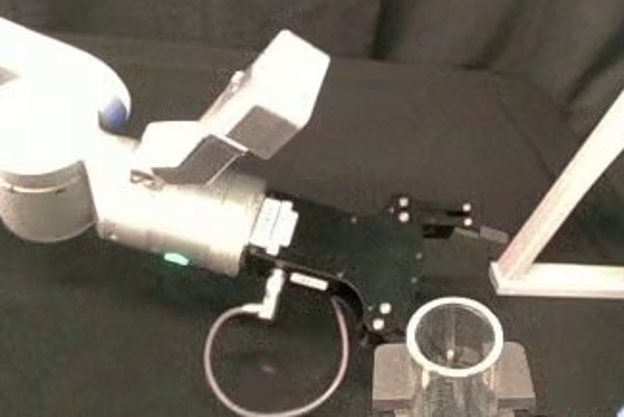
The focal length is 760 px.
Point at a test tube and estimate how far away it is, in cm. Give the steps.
Location: (456, 337)
Edge pixels: (411, 409), (496, 409)
Apparent size = 496 - 411 = 85 px
True size ≈ 1.7 cm
Distance = focal length × true size / apparent size = 760 × 1.7 / 85 = 15.2 cm
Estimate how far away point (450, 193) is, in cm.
68.9
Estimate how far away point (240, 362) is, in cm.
48.5
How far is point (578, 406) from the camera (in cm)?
52.1
